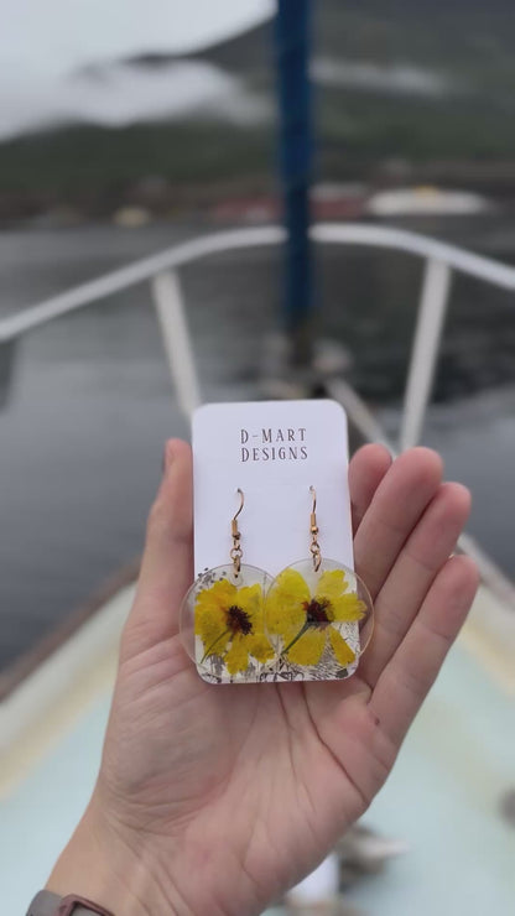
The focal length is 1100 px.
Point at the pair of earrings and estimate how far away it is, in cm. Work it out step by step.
Pixel: (277, 618)
Edges: (181, 623), (372, 610)
Span in the image = sqrt((372 - 181)^2 + (623 - 610)^2) = 191 px
Actual span: about 6.1 cm
Depth = focal length * actual span / span in the image = 1100 * 6.1 / 191 = 35.1 cm
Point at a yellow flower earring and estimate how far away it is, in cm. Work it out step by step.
Pixel: (317, 615)
Edges: (312, 487), (317, 680)
Span in the image = sqrt((317 - 312)^2 + (680 - 487)^2) = 193 px
Actual span: about 6.1 cm
Depth = focal length * actual span / span in the image = 1100 * 6.1 / 193 = 34.8 cm
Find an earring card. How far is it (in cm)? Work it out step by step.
Pixel: (270, 506)
Edges: (265, 680), (272, 402)
Span in the image = sqrt((272 - 265)^2 + (680 - 402)^2) = 278 px
Actual span: about 9.1 cm
Depth = focal length * actual span / span in the image = 1100 * 9.1 / 278 = 36.0 cm
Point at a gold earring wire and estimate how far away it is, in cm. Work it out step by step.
Pixel: (237, 537)
Edges: (235, 574), (239, 488)
Span in the image = sqrt((239 - 235)^2 + (574 - 488)^2) = 86 px
Actual span: about 2.8 cm
Depth = focal length * actual span / span in the image = 1100 * 2.8 / 86 = 35.8 cm
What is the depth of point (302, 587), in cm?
35.1
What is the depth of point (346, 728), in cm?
33.8
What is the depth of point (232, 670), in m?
0.34
